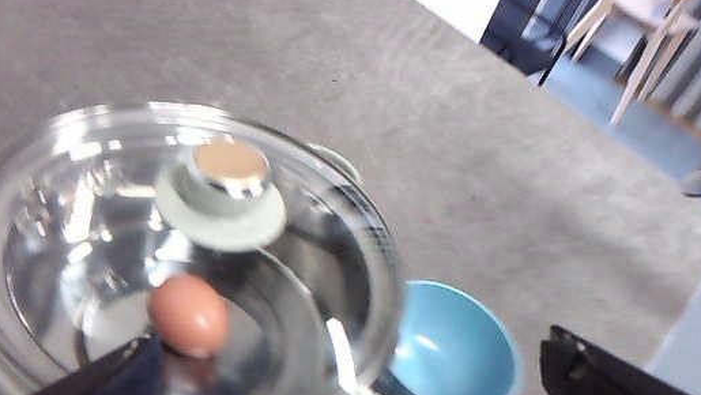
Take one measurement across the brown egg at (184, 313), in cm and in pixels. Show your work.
Real span ≈ 5.7 cm
Endpoints: (157, 288), (223, 348)
Apparent span = sqrt((223 - 157)^2 + (348 - 288)^2) = 89 px
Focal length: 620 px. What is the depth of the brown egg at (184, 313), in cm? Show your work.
Depth = focal length * real span / apparent span = 620 * 5.7 / 89 = 39.7 cm
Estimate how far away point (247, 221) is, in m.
0.32
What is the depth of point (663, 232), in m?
0.79
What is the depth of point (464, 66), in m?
0.96
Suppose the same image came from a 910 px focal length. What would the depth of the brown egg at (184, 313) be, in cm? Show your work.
Depth = focal length * real span / apparent span = 910 * 5.7 / 89 = 58.3 cm
